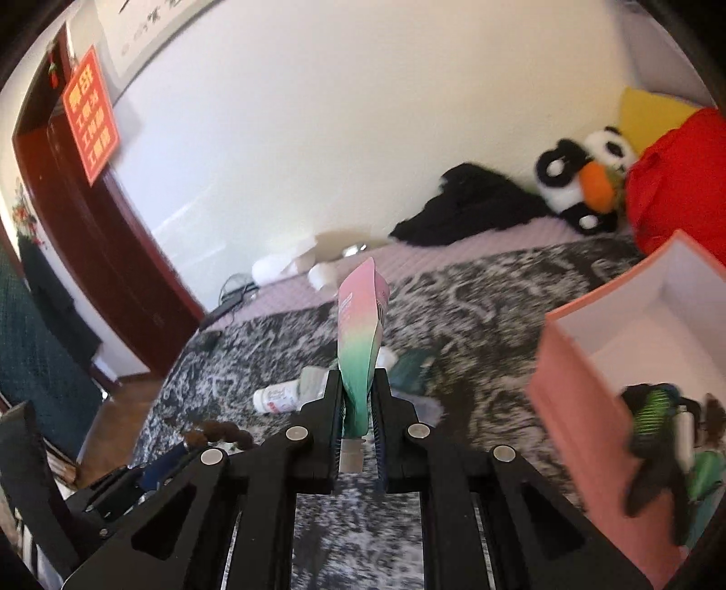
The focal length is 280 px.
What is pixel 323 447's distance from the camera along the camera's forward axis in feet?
0.246

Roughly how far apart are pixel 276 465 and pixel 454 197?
0.605 m

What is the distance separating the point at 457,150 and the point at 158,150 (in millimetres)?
829

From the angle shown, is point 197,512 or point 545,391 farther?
point 545,391

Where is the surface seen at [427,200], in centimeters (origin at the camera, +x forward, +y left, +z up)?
(61.2, -16.8, 25.7)

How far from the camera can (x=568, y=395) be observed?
0.177 metres

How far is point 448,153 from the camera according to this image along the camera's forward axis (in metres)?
0.528

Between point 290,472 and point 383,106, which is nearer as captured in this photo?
point 290,472

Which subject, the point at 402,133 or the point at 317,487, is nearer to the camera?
the point at 317,487

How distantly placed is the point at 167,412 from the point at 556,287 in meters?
0.773

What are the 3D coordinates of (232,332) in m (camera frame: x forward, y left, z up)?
(0.607, 0.290, -0.054)

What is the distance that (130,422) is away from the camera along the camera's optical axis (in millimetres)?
1422

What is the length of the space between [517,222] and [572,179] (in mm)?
158

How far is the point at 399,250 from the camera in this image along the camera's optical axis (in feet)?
1.946

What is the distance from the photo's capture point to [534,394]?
0.807ft

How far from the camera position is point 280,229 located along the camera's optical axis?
28.28 inches

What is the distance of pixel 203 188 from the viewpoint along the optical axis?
657 millimetres

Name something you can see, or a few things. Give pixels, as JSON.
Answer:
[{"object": "flat pastel pouch", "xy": [361, 327]}]
